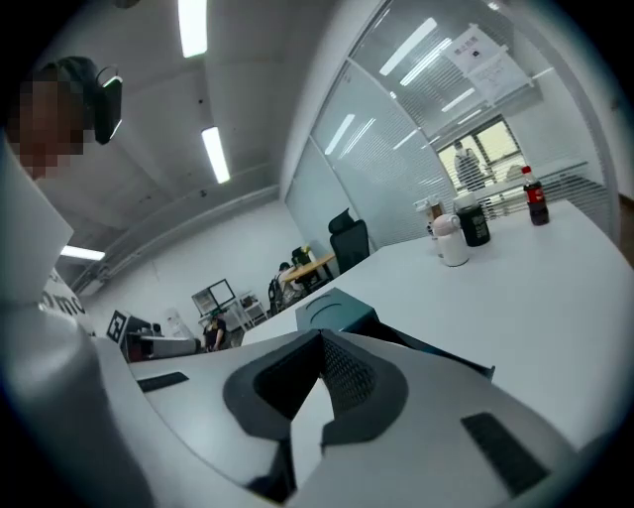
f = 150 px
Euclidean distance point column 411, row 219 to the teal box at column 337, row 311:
1.34 m
